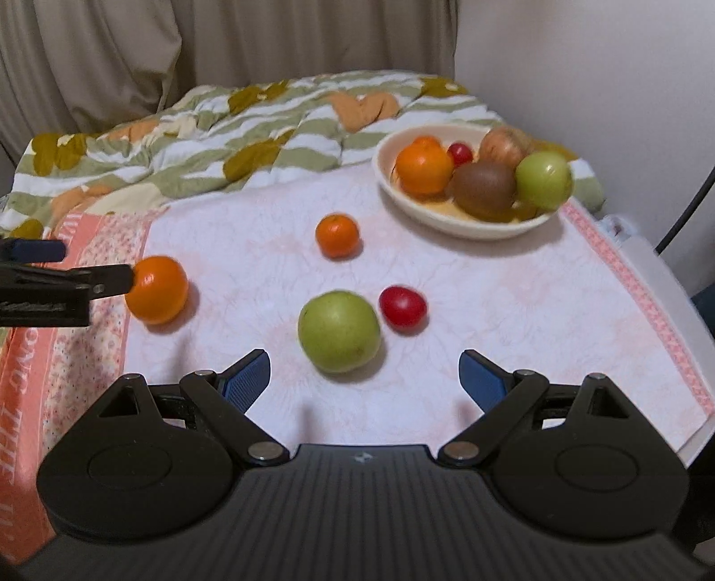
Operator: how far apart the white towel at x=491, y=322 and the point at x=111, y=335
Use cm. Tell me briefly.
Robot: Close to 32.5cm.
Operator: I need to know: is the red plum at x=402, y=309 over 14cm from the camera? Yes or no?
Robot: yes
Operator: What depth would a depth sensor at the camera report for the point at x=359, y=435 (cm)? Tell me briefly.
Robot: Depth: 19.0cm.
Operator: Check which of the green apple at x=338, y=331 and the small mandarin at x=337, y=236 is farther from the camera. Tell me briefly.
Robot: Farther: the small mandarin
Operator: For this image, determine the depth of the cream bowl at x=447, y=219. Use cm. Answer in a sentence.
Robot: The cream bowl at x=447, y=219 sits about 26.2cm away.
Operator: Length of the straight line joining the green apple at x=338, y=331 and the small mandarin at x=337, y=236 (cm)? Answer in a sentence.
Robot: I get 10.1cm.
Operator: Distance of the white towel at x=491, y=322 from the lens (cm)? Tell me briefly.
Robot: Maybe 23.9cm.
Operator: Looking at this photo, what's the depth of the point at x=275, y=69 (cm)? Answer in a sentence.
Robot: That's 119.0cm.
